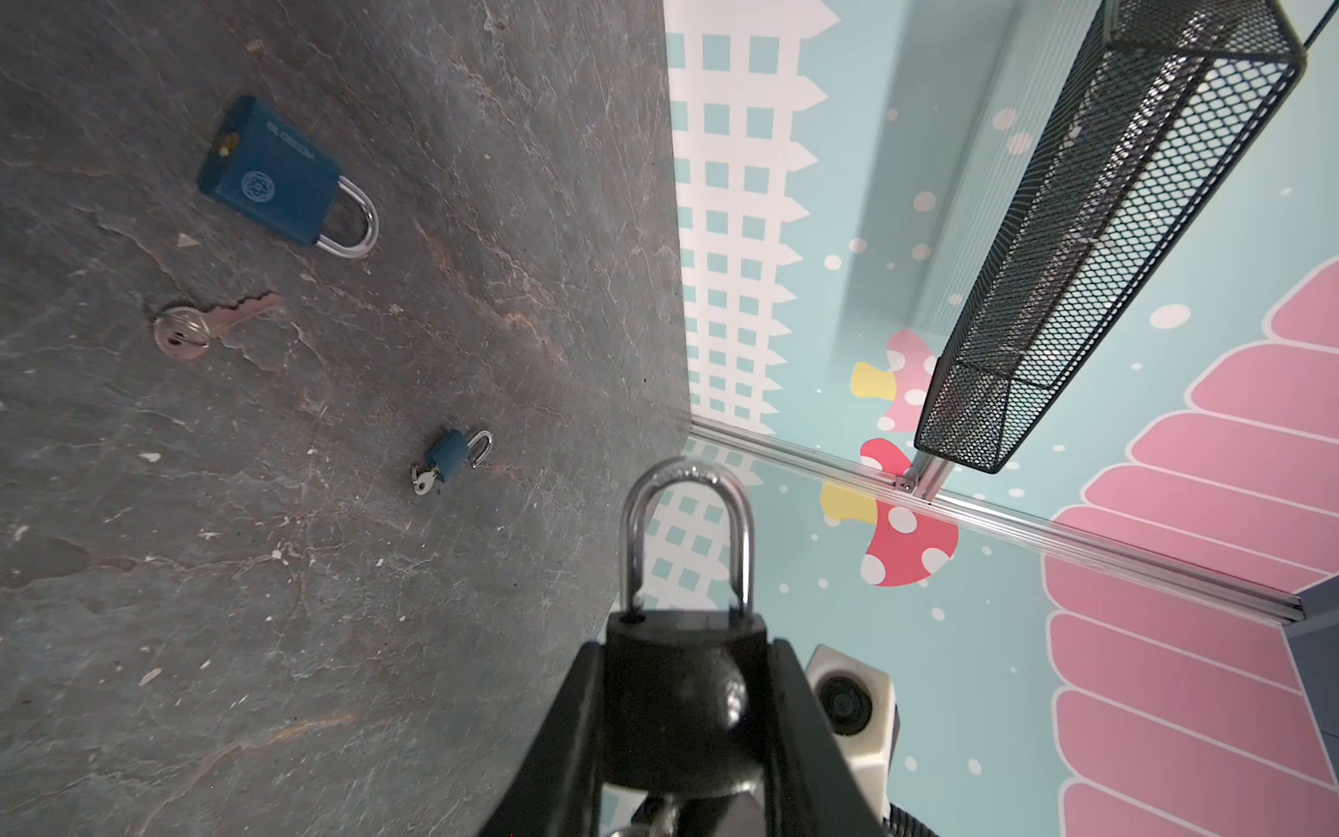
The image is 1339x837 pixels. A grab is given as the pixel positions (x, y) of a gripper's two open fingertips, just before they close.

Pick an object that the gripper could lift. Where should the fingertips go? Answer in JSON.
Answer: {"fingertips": [[428, 412], [451, 493]]}

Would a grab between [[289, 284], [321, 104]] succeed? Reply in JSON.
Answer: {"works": true}

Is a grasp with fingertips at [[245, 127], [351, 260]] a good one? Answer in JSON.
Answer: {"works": false, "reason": "finger_hits_object"}

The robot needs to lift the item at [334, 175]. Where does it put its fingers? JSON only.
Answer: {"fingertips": [[273, 266], [334, 139]]}

